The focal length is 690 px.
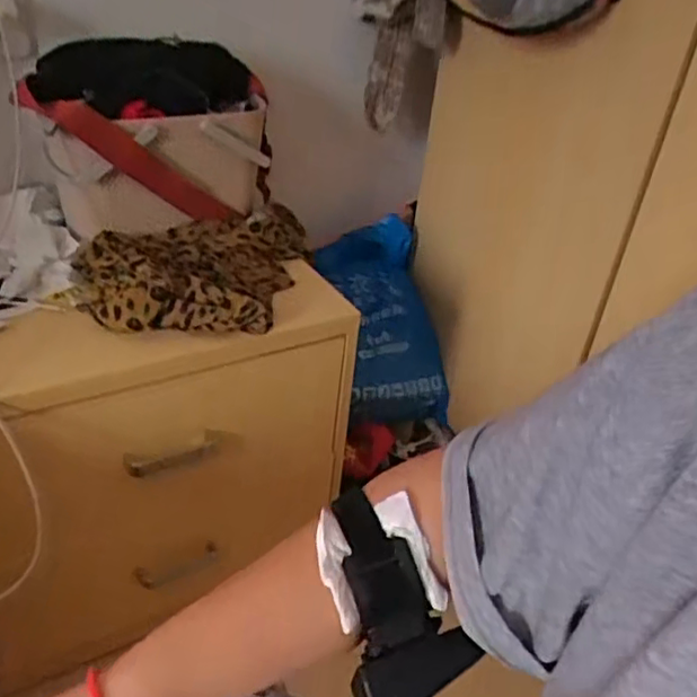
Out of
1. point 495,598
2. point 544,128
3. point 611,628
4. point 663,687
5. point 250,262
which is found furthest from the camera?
point 544,128

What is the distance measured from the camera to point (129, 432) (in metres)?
0.740

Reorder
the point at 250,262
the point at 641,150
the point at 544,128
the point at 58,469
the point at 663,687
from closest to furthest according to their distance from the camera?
1. the point at 663,687
2. the point at 58,469
3. the point at 250,262
4. the point at 544,128
5. the point at 641,150

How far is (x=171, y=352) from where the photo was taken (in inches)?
28.79

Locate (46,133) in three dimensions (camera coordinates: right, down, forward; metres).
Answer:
(-0.329, -0.234, 0.753)

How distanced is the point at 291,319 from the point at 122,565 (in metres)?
0.371

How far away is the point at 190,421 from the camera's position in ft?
2.580

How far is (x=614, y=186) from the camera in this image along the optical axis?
4.016 feet

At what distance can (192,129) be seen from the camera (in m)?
0.801

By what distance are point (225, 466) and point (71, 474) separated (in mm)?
177

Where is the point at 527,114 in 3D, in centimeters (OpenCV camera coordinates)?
(24.8, -32.4, 95.7)

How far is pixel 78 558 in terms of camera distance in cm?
81.3

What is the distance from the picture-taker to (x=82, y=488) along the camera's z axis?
0.761 metres

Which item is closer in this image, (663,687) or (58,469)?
(663,687)

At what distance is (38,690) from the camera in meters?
0.900

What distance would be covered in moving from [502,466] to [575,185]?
38.60 inches

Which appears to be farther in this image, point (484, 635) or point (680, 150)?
point (680, 150)

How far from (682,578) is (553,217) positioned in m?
1.098

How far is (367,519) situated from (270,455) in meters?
0.522

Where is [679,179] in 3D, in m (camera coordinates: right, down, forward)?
(0.390, -0.199, 0.813)

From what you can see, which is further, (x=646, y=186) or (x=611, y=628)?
(x=646, y=186)

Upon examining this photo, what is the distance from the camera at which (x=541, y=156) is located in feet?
3.552

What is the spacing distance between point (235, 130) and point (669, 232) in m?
0.554
